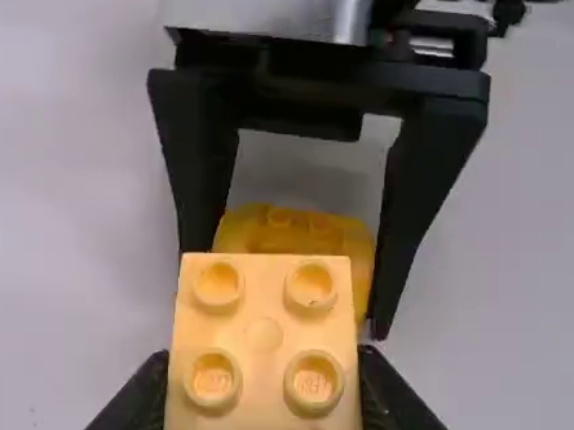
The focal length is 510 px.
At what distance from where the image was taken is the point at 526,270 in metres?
0.215

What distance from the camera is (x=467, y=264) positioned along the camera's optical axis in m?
0.214

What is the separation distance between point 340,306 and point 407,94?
8.2cm

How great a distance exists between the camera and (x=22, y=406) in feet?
0.552

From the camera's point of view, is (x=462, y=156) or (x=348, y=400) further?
(x=462, y=156)

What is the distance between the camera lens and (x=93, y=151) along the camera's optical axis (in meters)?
0.233

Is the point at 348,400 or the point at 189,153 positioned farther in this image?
the point at 189,153

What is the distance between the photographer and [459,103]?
146mm

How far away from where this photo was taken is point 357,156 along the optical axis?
24.2 cm

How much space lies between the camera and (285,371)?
0.083m

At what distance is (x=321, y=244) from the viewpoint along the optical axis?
18.2cm

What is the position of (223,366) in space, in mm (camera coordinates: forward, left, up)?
(84, 11, -25)

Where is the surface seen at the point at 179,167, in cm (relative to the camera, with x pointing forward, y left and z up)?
(15.8, 3.4, 1.5)

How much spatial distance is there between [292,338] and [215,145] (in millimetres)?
95

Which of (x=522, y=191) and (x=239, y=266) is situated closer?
(x=239, y=266)

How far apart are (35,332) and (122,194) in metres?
0.068

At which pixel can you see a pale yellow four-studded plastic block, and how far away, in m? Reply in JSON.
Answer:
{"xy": [264, 324], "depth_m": 0.088}

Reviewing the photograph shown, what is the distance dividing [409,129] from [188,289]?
0.094 m
